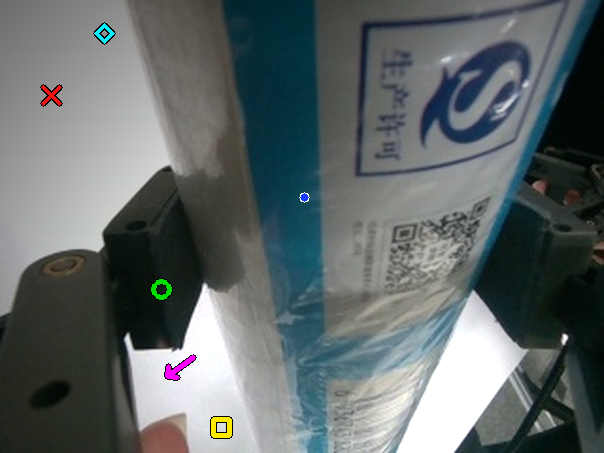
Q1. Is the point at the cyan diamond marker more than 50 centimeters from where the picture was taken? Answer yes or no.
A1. No

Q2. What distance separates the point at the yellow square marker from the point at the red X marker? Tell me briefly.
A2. About 24.6 centimeters.

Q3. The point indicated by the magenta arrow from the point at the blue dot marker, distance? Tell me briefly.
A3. Somewhere around 22.8 centimeters.

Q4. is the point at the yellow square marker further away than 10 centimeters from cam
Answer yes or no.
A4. Yes

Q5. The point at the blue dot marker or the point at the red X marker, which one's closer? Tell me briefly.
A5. The point at the blue dot marker, by the look of it.

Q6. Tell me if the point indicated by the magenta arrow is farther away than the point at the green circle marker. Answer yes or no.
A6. Yes

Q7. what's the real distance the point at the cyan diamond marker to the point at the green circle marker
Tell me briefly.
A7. Best guess: 32.0 centimeters.

